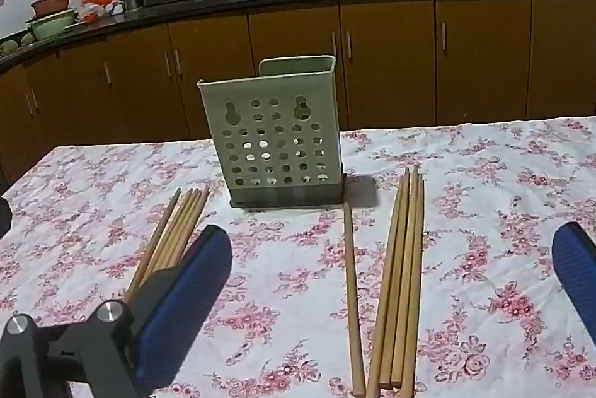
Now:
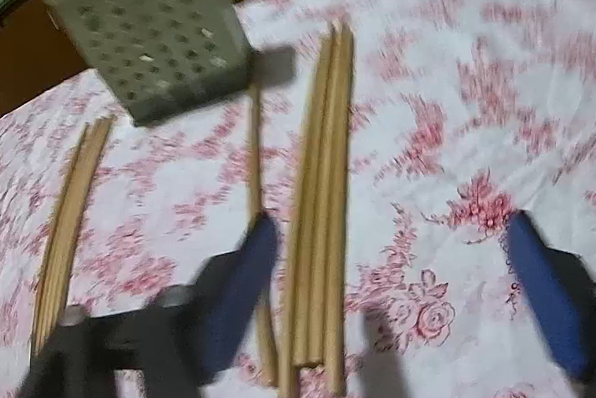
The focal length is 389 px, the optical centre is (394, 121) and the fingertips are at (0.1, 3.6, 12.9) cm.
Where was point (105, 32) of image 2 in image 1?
[240, 128]
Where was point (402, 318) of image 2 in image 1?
[455, 362]
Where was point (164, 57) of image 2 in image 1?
[281, 162]
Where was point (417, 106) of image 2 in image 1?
[470, 237]
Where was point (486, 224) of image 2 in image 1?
[513, 313]
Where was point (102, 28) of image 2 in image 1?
[239, 124]
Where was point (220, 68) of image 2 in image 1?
[322, 182]
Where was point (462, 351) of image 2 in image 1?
[493, 384]
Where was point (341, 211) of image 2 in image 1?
[416, 296]
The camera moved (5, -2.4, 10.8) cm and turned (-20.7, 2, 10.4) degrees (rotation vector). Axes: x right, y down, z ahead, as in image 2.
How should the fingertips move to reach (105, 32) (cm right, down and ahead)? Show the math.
Same point in image 1: (240, 128)
Lens distortion: too large to triangulate
Depth ≈ 23.1 cm
Right of the camera ≈ -22.1 cm
Down from the camera ≈ -6.8 cm
From the fingertips = (right, down, depth) − fingertips = (-22.1, -6.8, 23.1) − (0.1, 3.6, 12.9) = (-22.2, -10.4, 10.2) cm
Between the fingers? no
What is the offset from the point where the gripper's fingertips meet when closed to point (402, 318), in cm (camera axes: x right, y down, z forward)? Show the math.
Same point in image 1: (455, 362)
Lens distortion: too large to triangulate
Depth ≈ 15.7 cm
Right of the camera ≈ 0.4 cm
Down from the camera ≈ 8.8 cm
From the fingertips = (right, down, depth) − fingertips = (0.4, 8.8, 15.7) − (0.1, 3.6, 12.9) = (0.3, 5.2, 2.8) cm
Between the fingers? no
